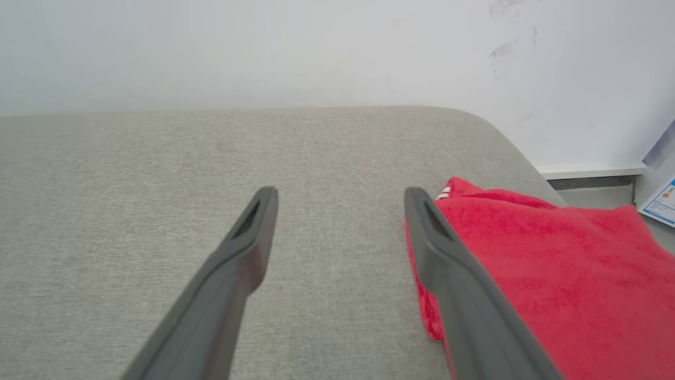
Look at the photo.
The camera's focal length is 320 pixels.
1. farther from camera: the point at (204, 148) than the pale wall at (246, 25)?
nope
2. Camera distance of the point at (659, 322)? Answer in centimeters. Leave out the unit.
18.9
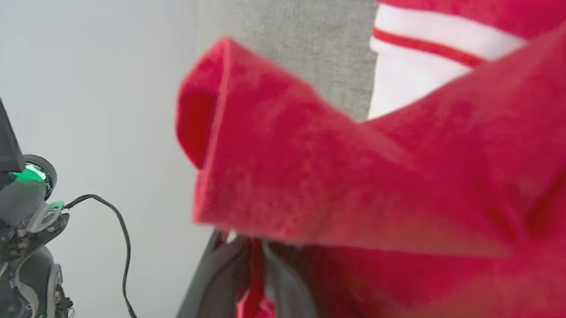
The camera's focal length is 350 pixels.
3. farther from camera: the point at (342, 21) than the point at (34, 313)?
nope
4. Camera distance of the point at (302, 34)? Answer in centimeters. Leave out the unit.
18.9
